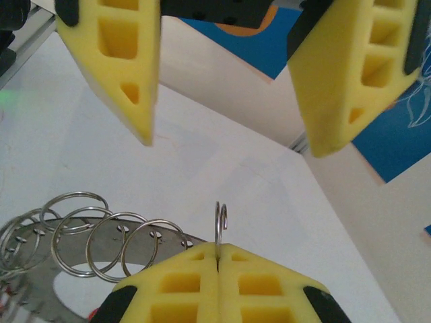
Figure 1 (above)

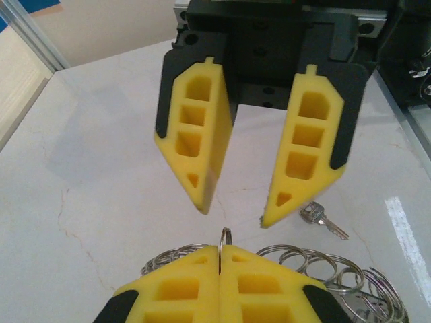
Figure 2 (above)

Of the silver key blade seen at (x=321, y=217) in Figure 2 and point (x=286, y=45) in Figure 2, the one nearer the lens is point (x=286, y=45) in Figure 2.
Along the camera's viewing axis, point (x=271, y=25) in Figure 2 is 11.1 cm out.
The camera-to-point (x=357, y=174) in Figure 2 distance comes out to 29.6 cm.
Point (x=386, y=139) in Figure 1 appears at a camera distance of 65.9 cm.
